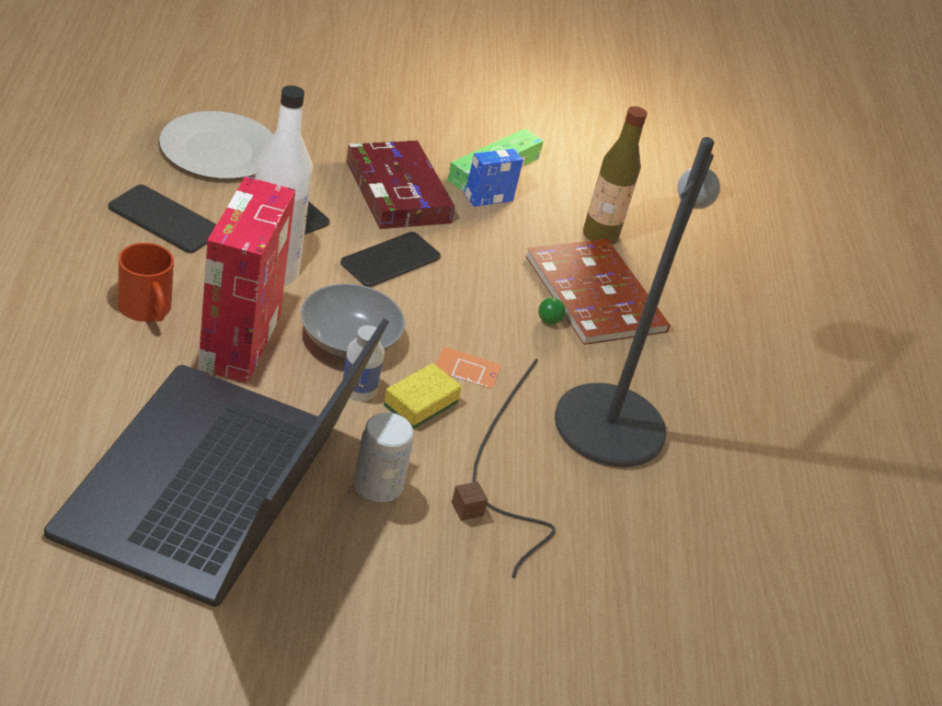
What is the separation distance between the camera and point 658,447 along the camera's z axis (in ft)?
6.224

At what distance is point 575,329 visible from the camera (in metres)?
2.072

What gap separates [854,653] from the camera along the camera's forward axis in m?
1.709

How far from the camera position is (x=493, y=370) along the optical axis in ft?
6.470

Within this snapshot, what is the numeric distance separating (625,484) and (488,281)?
426mm

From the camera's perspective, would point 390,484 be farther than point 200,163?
No

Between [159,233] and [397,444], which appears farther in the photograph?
[159,233]

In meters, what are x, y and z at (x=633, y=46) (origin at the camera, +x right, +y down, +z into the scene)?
(0.316, -0.598, 2.759)

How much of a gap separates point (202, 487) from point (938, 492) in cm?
100.0

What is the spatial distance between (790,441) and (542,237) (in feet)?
1.704

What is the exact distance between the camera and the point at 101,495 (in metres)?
1.664

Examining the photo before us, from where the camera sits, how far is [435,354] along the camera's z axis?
1.977 metres

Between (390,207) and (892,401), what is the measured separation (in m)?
0.802

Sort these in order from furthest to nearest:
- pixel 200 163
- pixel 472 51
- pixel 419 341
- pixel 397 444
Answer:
1. pixel 472 51
2. pixel 200 163
3. pixel 419 341
4. pixel 397 444

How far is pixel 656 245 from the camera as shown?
7.447 feet

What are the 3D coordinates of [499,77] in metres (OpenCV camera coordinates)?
(0.051, -0.501, 2.576)

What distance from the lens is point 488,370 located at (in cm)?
197.0
